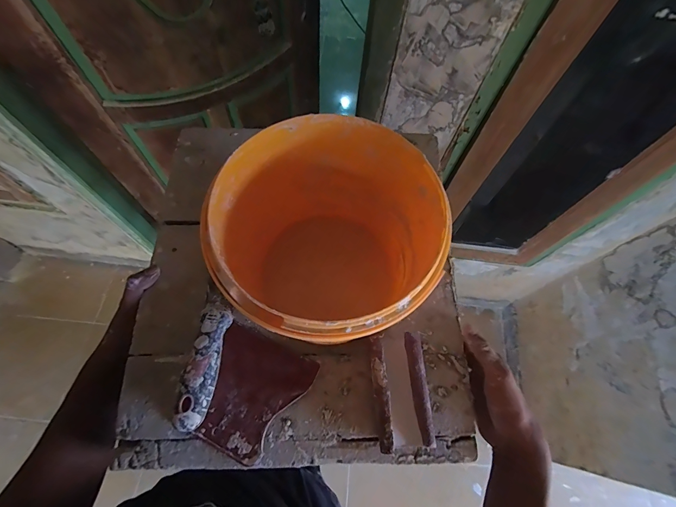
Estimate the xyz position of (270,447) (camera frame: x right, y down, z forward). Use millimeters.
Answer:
(-61, 177, 288)

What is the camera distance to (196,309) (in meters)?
0.33

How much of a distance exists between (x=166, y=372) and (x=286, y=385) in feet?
0.39

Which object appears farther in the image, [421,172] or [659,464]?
[659,464]

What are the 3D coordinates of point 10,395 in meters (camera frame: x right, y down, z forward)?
(-1.315, 0.572, 1.272)

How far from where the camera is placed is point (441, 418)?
30.2cm

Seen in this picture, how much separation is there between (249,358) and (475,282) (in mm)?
1152

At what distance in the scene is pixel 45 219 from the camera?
111.2cm

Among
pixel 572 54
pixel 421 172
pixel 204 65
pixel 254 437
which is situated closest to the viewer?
pixel 421 172

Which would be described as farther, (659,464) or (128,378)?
(659,464)

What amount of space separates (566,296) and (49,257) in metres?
2.13

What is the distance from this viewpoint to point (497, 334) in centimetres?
140.8

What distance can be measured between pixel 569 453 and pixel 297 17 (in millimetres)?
1555

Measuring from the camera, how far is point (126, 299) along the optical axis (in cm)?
33.1

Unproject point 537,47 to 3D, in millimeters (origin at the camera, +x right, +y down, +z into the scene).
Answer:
(289, -297, 457)

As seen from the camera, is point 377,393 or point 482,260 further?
point 482,260

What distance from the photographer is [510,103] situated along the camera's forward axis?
1.756ft

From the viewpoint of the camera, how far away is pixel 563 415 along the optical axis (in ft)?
3.37

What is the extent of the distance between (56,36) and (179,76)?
26.1 centimetres

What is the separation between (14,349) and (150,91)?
1.23m

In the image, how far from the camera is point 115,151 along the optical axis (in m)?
0.92

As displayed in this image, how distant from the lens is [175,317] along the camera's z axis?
13.09 inches

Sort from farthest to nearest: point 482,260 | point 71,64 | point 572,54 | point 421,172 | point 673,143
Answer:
1. point 482,260
2. point 71,64
3. point 673,143
4. point 572,54
5. point 421,172
